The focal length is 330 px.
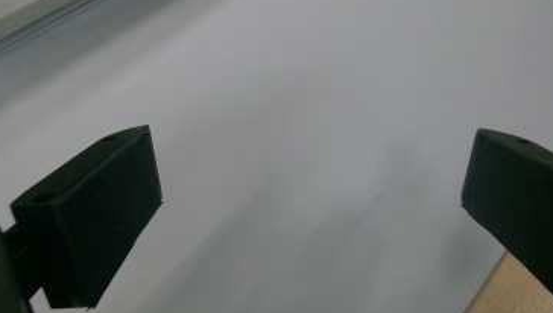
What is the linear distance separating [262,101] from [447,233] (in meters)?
0.097

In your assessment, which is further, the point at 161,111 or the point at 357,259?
the point at 161,111

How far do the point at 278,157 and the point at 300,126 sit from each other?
0.059ft

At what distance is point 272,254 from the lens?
0.122 meters

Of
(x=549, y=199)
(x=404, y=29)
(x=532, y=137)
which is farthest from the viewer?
(x=404, y=29)

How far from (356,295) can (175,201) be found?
7.8cm

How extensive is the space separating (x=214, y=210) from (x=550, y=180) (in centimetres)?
10.7

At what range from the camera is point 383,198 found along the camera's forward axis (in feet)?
0.424

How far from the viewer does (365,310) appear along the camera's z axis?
4.36 inches

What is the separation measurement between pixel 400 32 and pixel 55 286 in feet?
0.586

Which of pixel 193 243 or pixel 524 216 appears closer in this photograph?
pixel 524 216

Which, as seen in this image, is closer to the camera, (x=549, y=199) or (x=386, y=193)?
(x=549, y=199)

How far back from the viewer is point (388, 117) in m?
0.148

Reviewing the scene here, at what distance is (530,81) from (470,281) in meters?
0.104

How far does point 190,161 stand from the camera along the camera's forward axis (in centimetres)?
14.5

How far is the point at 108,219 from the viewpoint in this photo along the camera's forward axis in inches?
2.94

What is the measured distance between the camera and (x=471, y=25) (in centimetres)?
17.2

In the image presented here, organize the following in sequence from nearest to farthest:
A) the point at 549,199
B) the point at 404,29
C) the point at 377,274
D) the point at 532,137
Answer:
the point at 549,199 → the point at 377,274 → the point at 532,137 → the point at 404,29

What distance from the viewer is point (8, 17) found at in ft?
0.592

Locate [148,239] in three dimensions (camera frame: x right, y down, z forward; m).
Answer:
(-0.049, 0.032, 0.129)

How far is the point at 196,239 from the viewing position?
0.419 feet

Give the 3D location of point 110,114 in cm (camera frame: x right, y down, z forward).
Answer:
(-8.0, -2.0, 16.1)

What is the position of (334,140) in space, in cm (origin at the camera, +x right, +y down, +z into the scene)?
(2.6, -0.7, 14.4)
